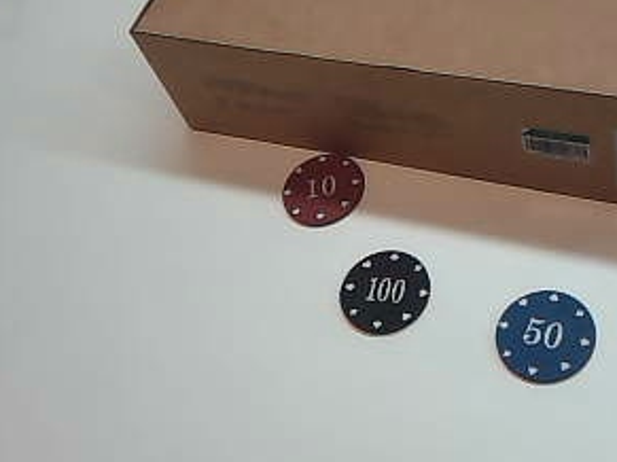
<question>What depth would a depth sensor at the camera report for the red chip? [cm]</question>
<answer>43.9</answer>
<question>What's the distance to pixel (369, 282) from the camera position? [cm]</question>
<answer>40.4</answer>
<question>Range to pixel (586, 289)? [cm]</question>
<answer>37.2</answer>
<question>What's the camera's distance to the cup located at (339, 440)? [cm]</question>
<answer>No cup in this image</answer>
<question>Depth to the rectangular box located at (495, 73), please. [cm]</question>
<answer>35.9</answer>
